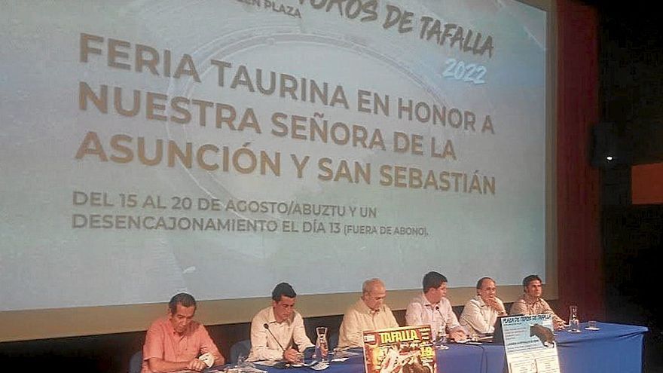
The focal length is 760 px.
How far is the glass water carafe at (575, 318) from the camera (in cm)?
426.6
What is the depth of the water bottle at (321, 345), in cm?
307.6
